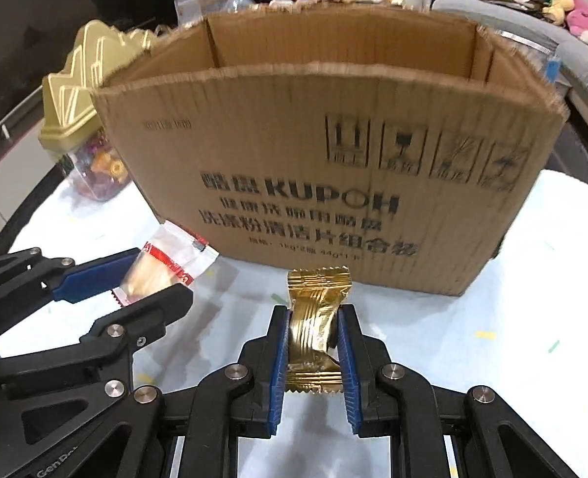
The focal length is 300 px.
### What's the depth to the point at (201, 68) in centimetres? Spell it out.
Twenty-two centimetres.

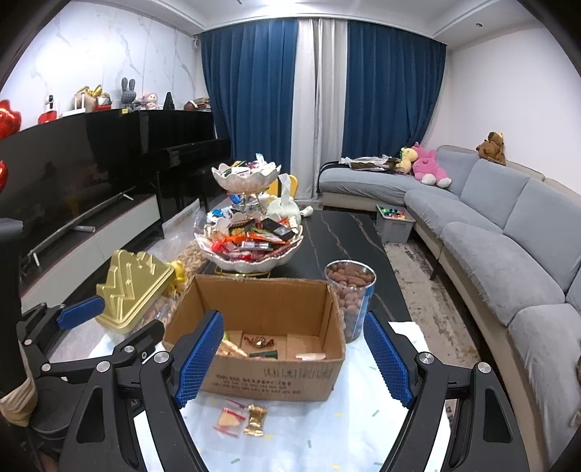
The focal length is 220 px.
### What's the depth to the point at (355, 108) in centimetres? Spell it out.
Two hundred ten centimetres.

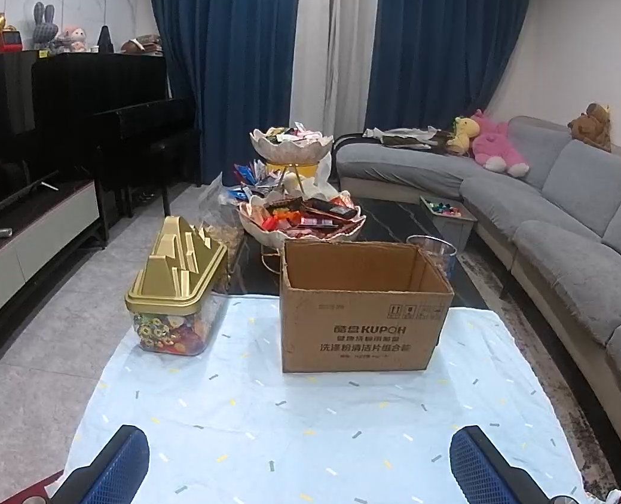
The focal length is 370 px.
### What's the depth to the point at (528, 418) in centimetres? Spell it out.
Forty-five centimetres.

